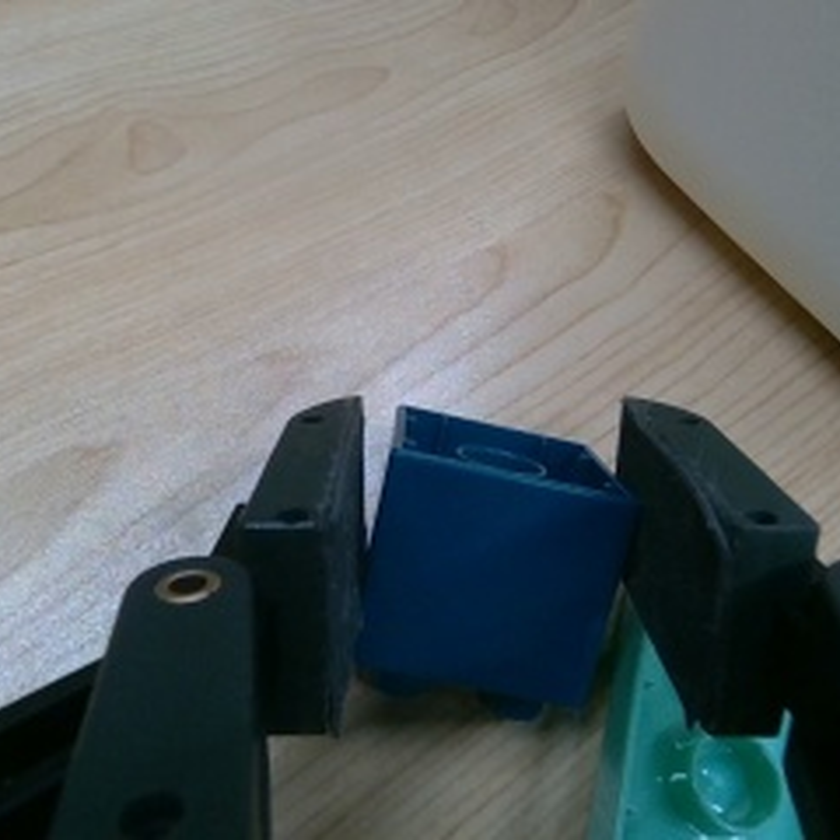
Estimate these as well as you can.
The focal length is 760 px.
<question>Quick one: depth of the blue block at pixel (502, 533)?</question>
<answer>8.2 centimetres or so.</answer>
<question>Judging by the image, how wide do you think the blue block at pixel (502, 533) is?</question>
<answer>That'd be about 2.7 centimetres.</answer>
